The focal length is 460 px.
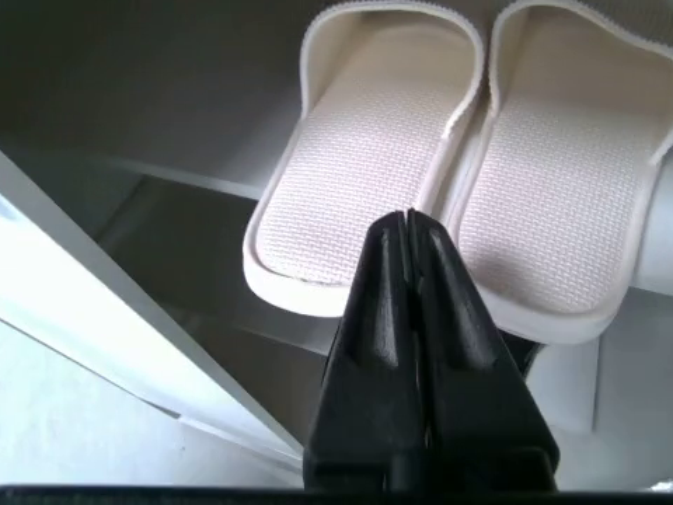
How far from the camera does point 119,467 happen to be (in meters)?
0.81

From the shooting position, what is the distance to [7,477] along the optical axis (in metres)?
0.84

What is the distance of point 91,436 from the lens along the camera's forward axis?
85.9cm

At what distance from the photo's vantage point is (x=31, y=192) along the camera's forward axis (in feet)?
0.76

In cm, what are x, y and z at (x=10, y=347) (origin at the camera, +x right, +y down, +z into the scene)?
(-68.5, 20.0, 102.3)

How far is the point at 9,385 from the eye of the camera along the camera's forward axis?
966mm

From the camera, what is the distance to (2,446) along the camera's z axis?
887 mm

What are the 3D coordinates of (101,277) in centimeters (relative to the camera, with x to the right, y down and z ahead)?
(-13.3, 1.4, 27.2)

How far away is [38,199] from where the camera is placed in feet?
0.77

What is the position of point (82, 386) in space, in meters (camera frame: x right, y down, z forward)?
(-0.488, 0.258, 0.924)

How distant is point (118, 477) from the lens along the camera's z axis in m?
0.80

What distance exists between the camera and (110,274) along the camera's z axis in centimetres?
28.0
